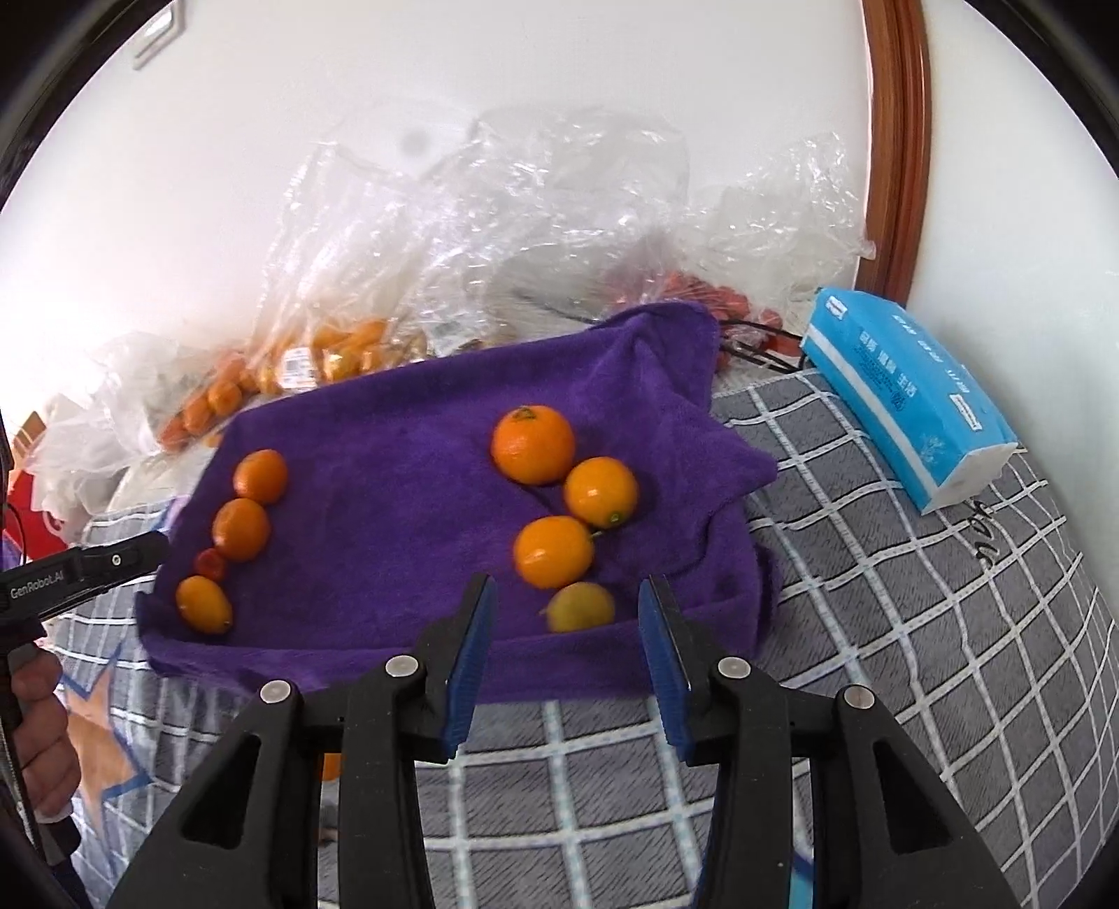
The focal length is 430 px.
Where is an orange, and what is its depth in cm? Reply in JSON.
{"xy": [532, 445], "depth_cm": 21.8}
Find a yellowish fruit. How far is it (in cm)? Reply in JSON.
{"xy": [581, 607], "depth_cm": 16.2}
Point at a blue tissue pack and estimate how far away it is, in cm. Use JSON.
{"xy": [902, 392], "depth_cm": 18.8}
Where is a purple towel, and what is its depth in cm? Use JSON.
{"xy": [391, 489], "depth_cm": 24.7}
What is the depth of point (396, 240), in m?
0.310
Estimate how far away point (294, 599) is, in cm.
19.8
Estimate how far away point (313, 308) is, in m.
0.320
